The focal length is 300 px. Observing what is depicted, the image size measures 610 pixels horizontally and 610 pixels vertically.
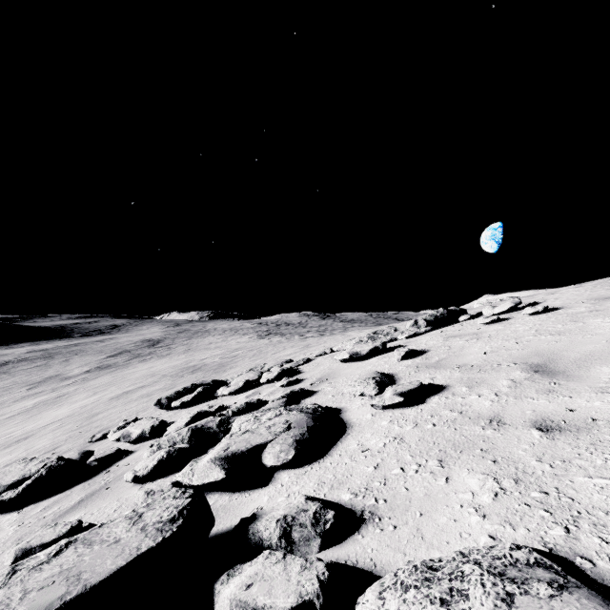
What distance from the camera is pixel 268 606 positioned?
4.84 ft

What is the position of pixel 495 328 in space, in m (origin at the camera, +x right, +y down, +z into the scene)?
(3.97, 0.49, 6.37)

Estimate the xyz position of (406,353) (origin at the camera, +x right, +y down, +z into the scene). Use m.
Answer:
(2.02, 0.96, 6.06)

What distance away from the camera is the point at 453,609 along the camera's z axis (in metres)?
1.17

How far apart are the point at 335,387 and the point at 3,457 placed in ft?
35.7

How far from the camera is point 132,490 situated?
392 centimetres

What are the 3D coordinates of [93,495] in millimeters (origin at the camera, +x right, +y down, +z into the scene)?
(-2920, 2630, 4219)

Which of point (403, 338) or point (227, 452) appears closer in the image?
point (227, 452)

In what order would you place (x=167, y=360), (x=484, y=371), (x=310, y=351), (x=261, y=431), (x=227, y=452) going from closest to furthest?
(x=227, y=452) < (x=261, y=431) < (x=484, y=371) < (x=310, y=351) < (x=167, y=360)

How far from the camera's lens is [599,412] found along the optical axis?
7.64ft

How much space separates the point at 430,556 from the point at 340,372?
539 cm

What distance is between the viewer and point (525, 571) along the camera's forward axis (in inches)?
49.6

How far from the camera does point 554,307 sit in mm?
6789

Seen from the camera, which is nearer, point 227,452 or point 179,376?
point 227,452

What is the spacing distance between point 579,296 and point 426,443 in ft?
23.7

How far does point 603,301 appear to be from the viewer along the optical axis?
5.76 meters

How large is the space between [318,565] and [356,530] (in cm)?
46

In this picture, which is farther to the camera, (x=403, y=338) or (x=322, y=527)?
(x=403, y=338)

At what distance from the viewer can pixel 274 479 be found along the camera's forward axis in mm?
2953

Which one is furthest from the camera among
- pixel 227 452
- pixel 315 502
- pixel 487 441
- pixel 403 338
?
pixel 403 338

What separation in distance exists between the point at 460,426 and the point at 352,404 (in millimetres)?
1817

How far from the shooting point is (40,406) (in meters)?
18.8

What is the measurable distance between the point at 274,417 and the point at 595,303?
6.40 meters
